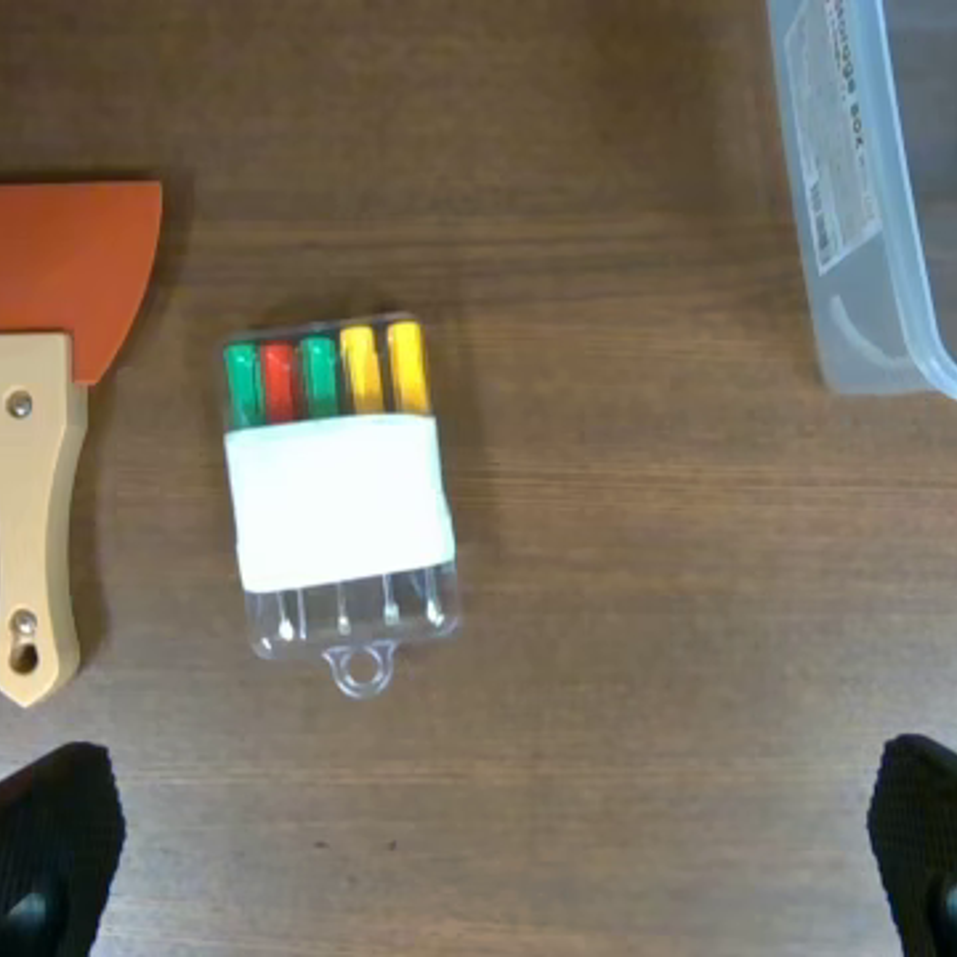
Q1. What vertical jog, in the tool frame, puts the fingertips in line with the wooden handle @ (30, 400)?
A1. down: 33 mm

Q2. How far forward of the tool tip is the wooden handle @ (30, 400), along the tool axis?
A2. about 208 mm

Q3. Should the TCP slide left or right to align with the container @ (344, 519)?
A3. left

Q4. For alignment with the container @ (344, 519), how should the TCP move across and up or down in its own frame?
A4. left: 51 mm and down: 63 mm

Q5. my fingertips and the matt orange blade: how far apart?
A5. about 286 mm

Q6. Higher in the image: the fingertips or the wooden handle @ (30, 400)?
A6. the wooden handle @ (30, 400)

